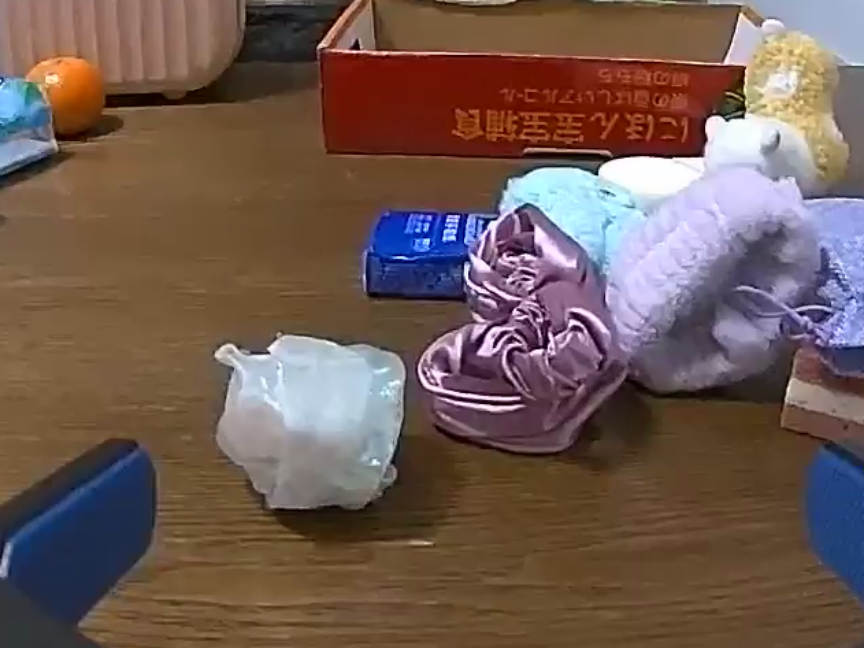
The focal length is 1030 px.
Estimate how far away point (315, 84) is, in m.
0.842
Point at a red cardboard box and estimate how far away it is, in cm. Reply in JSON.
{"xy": [533, 99], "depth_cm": 66.1}
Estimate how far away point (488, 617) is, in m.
0.293
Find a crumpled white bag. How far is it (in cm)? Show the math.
Pixel: (310, 417)
Edges: (218, 422), (403, 422)
Apparent size = 403 - 218 = 185 px
Real size ≈ 6.0 cm
Depth = focal length * real size / apparent size = 1030 * 6.0 / 185 = 33.4 cm
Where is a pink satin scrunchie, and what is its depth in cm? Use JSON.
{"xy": [526, 345], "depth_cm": 36.6}
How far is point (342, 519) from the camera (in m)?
0.335
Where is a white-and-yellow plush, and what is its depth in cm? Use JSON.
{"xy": [786, 119], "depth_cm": 59.1}
